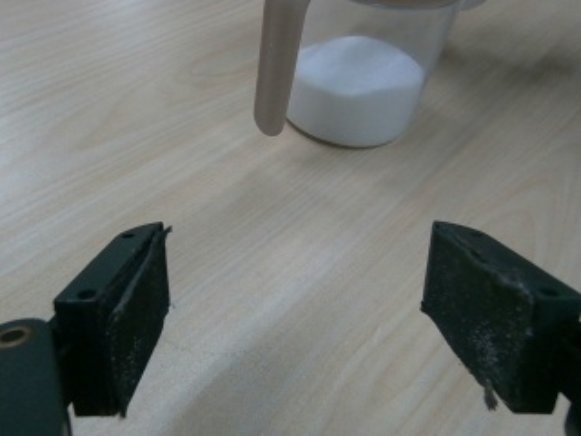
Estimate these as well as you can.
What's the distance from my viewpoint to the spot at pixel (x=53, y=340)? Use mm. 62
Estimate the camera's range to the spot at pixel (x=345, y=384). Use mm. 138
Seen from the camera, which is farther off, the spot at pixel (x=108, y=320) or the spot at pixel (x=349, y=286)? spot at pixel (x=349, y=286)
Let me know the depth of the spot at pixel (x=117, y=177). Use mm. 183
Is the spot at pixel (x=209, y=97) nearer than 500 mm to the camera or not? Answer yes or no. yes
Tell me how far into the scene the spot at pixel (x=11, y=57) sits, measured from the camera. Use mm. 234
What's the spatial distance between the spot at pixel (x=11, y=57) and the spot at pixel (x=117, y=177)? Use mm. 131
